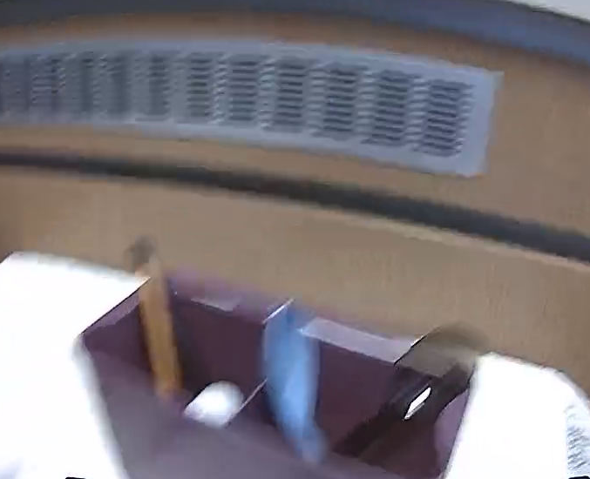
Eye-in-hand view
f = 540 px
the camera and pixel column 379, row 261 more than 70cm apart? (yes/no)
No.

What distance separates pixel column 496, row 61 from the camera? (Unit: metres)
0.345

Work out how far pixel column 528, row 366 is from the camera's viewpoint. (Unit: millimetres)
417

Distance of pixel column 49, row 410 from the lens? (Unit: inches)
13.4

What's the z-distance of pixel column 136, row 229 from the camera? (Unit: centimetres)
49.4

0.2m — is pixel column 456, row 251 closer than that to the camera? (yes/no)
No.

